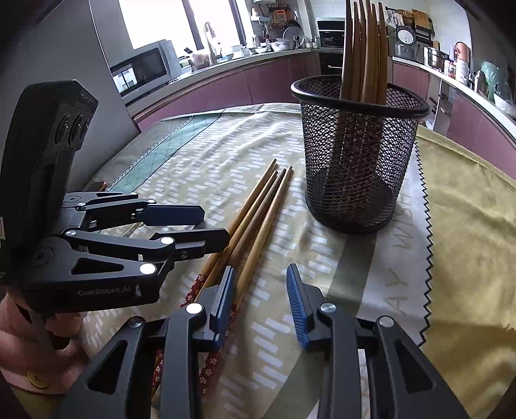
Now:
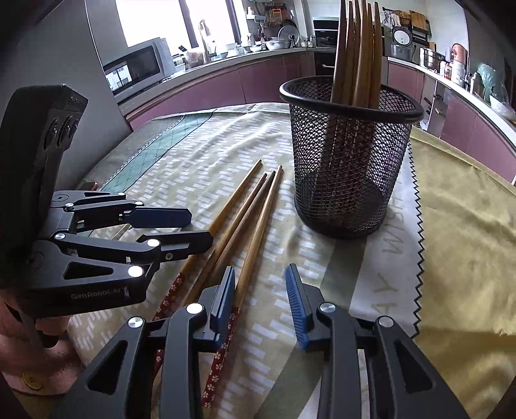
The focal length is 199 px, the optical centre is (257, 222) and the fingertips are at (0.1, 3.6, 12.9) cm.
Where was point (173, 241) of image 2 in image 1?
[188, 239]
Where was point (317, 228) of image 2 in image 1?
[328, 224]
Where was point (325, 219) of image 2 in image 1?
[336, 214]
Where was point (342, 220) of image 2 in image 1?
[353, 215]
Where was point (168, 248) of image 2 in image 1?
[182, 246]
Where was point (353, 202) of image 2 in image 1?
[363, 197]
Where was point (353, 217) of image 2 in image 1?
[364, 212]
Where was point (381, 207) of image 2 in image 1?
[390, 203]
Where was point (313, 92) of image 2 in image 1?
[323, 91]
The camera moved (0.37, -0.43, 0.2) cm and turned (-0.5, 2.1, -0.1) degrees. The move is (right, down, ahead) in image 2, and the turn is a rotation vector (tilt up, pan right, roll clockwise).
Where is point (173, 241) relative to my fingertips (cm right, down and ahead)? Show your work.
Same point in image 1: (188, 239)
Lens distortion: small
With the camera's turn undone = (188, 239) rotated by (0.5, -2.1, 0.1) degrees = (180, 237)
Disparity in x = 180 - 173 = 7 px, too small to triangulate
Estimated depth: about 12.2 cm
Right of the camera: about -5.6 cm
Down from the camera: about 1.2 cm
From the fingertips = (right, down, depth) - fingertips = (-5.6, 1.2, 12.2) - (0.1, 3.6, 12.9) = (-5.7, -2.4, -0.7) cm
Would the fingertips close on that exact spot? no
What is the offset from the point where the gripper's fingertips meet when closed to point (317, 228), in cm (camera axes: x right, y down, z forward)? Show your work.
Same point in image 1: (328, 224)
Lens distortion: small
With the camera's turn undone = (328, 224) rotated by (0.5, -2.1, 0.1) degrees = (320, 222)
Disparity in y = 222 - 228 = -6 px, too small to triangulate
Estimated depth: about 14.3 cm
Right of the camera = (x - centre x) * depth / focal length = (317 - 257) * 14.3 / 199 = 4.3 cm
Down from the camera = (y - centre y) * depth / focal length = (228 - 222) * 14.3 / 199 = 0.4 cm
From the fingertips = (right, down, depth) - fingertips = (4.3, 0.4, 14.3) - (0.1, 3.6, 12.9) = (4.2, -3.2, 1.4) cm
Would the fingertips close on that exact spot? no
